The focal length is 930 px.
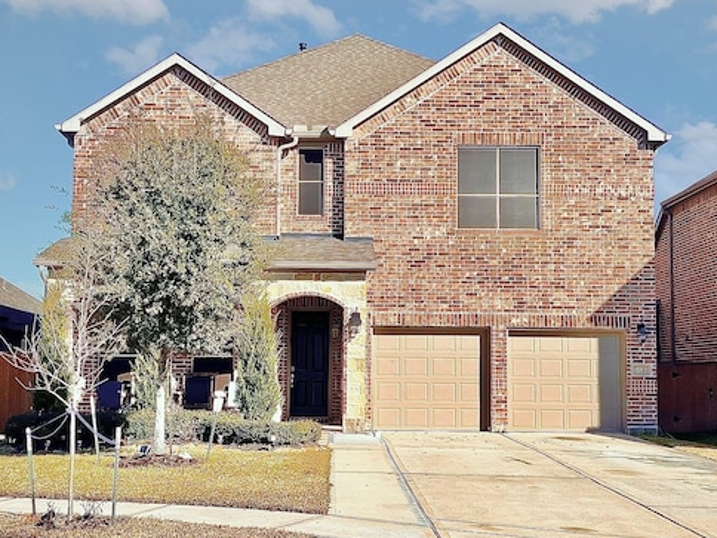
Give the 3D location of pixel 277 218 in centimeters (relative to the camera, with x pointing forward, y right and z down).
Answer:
(2096, -182, -113)

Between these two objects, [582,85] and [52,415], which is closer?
[52,415]

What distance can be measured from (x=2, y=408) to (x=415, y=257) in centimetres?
965

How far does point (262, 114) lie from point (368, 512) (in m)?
12.3

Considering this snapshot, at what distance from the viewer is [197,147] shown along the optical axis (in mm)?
14945

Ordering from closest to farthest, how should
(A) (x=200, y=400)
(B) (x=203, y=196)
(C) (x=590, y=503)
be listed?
(C) (x=590, y=503) → (B) (x=203, y=196) → (A) (x=200, y=400)

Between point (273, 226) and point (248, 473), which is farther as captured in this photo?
point (273, 226)

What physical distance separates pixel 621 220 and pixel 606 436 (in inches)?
191

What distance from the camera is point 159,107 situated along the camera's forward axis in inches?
843

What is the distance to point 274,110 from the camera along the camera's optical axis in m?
23.0

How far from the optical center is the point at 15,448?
15943 millimetres

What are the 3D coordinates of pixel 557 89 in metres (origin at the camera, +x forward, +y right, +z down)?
(21.47, 4.57, -4.12)

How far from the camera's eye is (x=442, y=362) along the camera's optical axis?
21.2m

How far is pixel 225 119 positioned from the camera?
69.6 ft

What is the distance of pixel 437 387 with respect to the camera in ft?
69.3

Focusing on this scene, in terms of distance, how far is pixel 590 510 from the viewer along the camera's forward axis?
436 inches

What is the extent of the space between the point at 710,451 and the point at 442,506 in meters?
9.00

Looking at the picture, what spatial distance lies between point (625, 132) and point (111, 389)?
42.6 ft

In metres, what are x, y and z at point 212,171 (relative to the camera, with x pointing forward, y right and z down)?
(14.73, -2.31, -1.55)

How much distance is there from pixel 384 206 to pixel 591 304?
514 centimetres

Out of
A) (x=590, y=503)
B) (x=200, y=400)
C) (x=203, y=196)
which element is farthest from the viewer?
(x=200, y=400)

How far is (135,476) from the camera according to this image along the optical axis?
12.7 metres

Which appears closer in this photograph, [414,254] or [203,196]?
[203,196]
